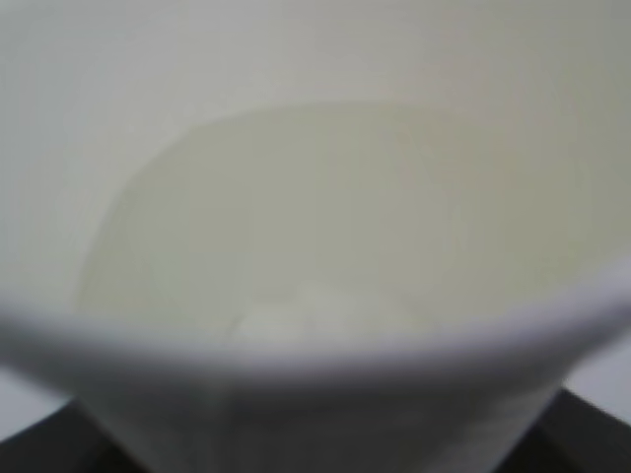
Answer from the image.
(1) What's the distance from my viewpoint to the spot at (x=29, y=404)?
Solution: 277 millimeters
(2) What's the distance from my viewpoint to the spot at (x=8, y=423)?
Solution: 268 millimeters
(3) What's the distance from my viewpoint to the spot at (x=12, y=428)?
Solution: 266 millimeters
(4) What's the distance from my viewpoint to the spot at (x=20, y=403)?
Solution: 277 millimeters
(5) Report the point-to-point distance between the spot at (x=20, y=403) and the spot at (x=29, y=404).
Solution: 5 millimeters
